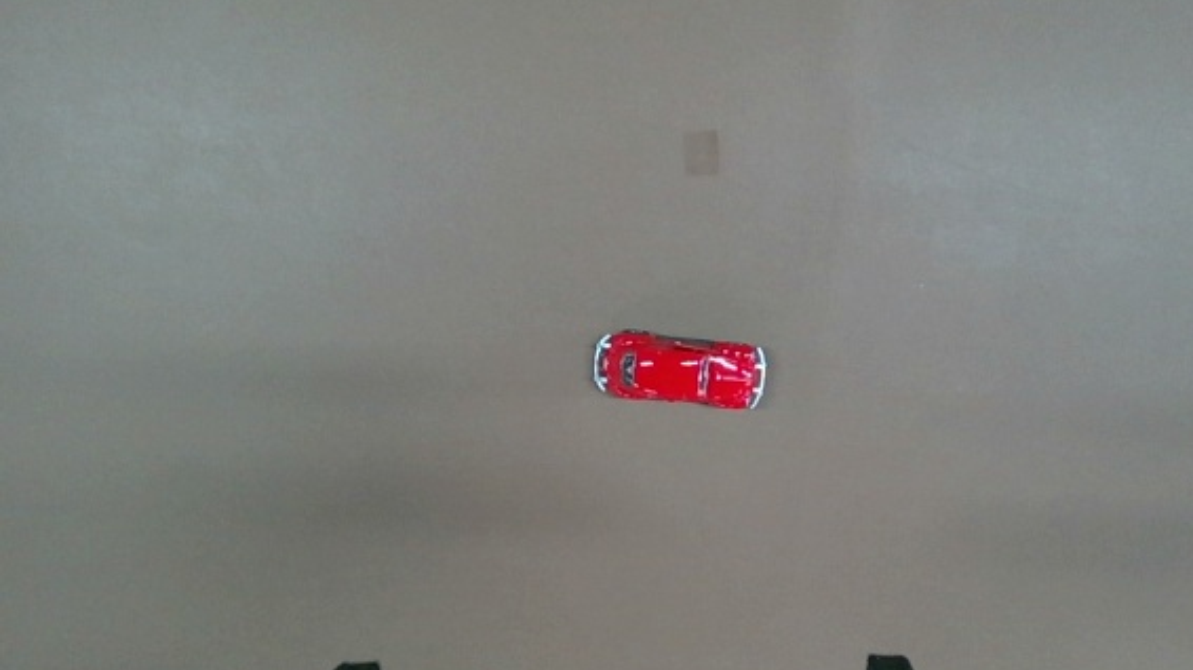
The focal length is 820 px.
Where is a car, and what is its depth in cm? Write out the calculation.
Pixel: (639, 365)
Endpoints: (593, 361), (763, 377)
Apparent span = √((763 − 593)² + (377 − 361)²) = 171 px
True span ≈ 11.8 cm
Depth = focal length × true span / apparent span = 820 × 11.8 / 171 = 56.6 cm
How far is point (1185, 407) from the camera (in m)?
0.585
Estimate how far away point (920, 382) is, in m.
0.582
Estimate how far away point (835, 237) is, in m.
0.567
